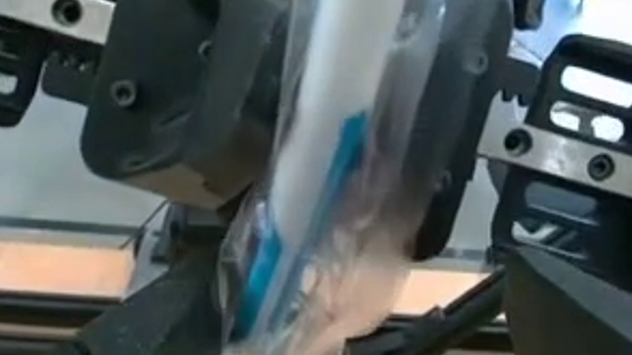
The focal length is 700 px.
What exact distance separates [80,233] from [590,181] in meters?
2.31

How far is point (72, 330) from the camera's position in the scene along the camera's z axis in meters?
0.54

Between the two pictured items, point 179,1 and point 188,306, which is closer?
point 188,306

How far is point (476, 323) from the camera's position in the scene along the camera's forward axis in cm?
51.5

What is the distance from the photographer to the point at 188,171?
0.12 metres

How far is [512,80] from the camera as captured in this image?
163mm

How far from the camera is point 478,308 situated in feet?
1.68

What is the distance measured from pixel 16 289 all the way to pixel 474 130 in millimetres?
544

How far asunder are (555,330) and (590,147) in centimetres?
8.1

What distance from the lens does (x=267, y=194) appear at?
92 millimetres

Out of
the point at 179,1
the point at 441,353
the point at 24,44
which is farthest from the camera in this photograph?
the point at 441,353

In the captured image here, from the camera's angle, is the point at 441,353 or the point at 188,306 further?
the point at 441,353

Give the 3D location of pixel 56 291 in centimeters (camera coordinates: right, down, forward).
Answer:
(-22.2, 9.7, 59.3)

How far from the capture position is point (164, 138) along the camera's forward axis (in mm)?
131

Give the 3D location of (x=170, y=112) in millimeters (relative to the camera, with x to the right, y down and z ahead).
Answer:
(-28, -13, 135)

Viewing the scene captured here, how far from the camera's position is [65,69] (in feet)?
0.50

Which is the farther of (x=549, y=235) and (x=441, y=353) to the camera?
(x=441, y=353)

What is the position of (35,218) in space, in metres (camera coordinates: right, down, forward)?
(-0.966, 0.140, 2.369)

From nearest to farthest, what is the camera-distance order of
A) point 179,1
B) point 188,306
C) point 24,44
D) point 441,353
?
point 188,306
point 179,1
point 24,44
point 441,353

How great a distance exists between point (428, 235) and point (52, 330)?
1.542 ft

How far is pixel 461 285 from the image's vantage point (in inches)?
26.43
